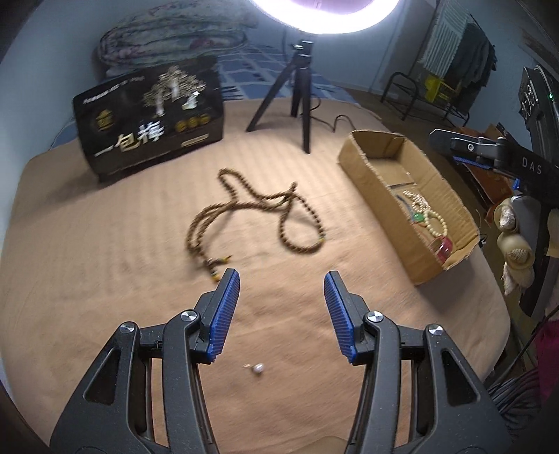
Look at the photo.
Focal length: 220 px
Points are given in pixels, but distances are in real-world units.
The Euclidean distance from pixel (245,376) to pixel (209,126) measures 35.0 cm.
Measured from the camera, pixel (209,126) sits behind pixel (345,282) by 7.6 cm.
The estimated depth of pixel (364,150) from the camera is 37.3 cm.
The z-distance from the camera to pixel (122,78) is 18.9 cm.
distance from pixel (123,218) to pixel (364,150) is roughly 41.8 cm
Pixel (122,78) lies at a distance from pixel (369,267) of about 43.1 cm.
